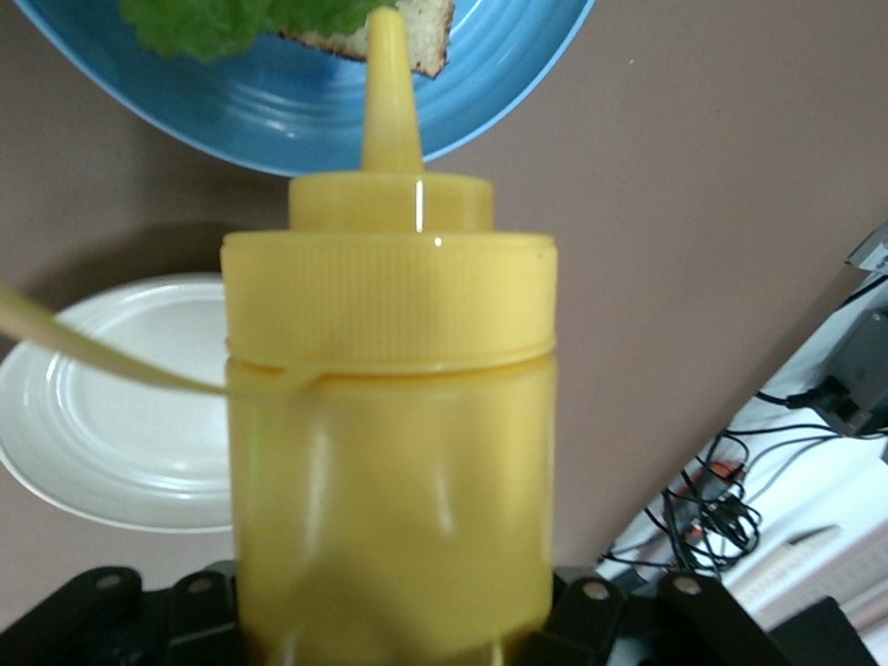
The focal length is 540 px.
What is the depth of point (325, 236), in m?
0.066
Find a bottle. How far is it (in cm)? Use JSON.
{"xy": [396, 458], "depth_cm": 7.0}
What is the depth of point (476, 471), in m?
0.075
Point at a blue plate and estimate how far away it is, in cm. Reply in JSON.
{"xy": [278, 110], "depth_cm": 20.6}
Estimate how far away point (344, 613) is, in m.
0.075
